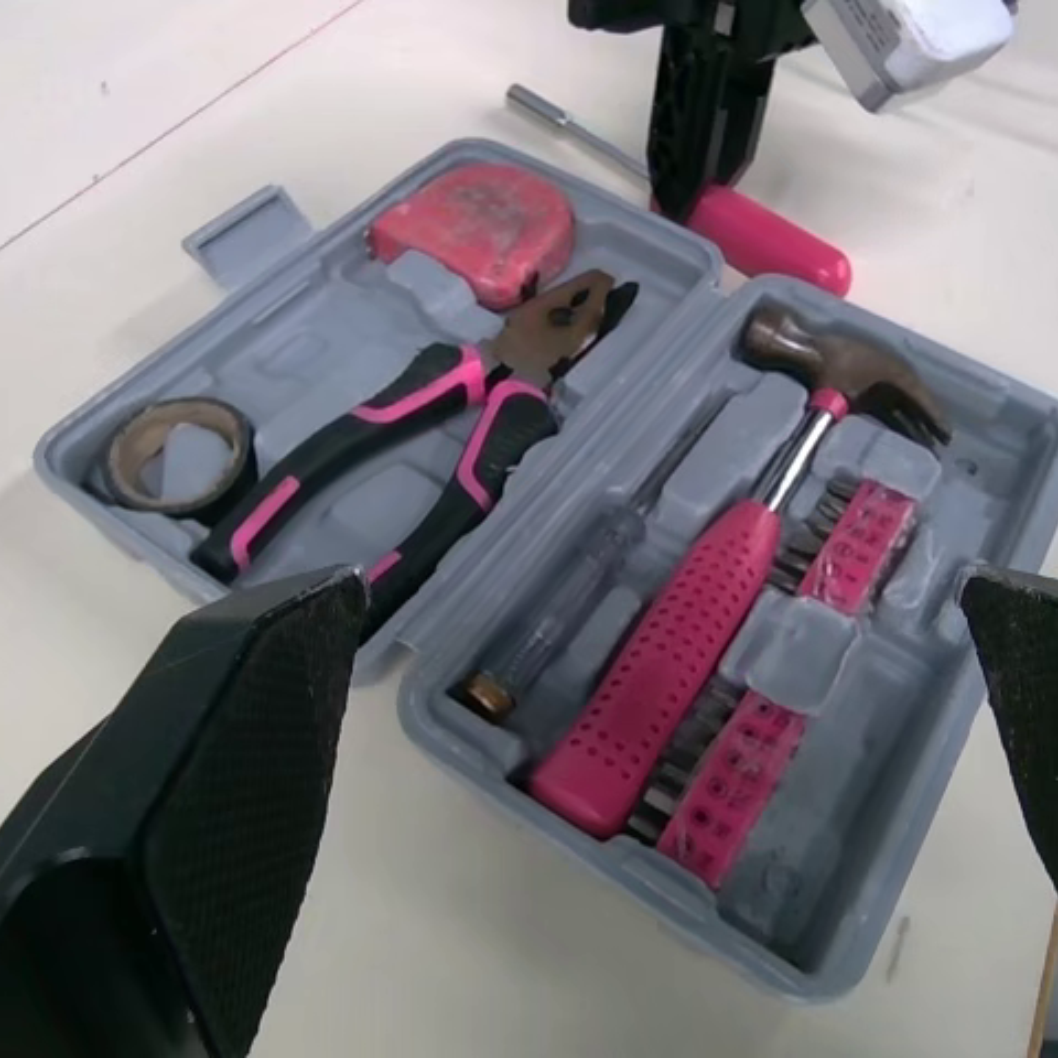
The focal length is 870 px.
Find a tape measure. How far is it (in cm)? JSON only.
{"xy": [470, 228], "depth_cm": 29.4}
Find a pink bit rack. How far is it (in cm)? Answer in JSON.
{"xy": [856, 549], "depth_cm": 23.5}
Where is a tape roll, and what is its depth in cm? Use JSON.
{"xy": [175, 448], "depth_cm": 24.7}
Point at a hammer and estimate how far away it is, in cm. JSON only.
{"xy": [702, 616], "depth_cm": 22.0}
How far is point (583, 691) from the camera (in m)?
0.217
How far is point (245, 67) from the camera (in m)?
0.379
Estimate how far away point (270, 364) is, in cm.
26.8
